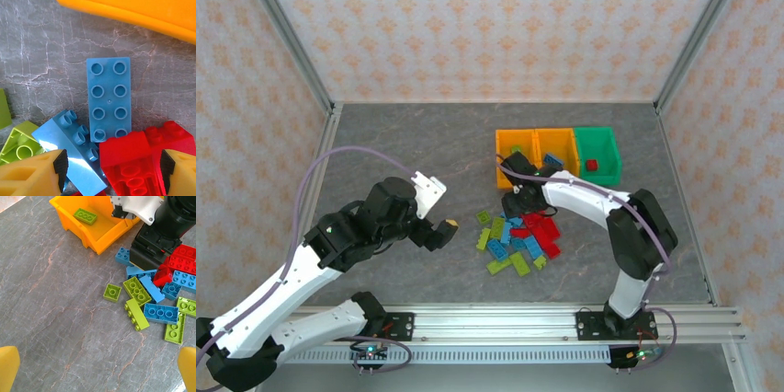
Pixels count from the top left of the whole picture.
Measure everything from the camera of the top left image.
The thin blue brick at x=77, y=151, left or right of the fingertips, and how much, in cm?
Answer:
It comes to 2.5 cm left.
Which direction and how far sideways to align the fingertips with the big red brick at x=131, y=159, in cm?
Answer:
1.1 cm right, roughly.
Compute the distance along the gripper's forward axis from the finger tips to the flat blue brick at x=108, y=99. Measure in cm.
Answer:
Around 3.6 cm forward.
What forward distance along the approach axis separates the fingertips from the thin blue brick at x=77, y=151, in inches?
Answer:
Looks like 0.5 in.
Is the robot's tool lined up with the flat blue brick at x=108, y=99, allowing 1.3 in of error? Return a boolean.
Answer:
true
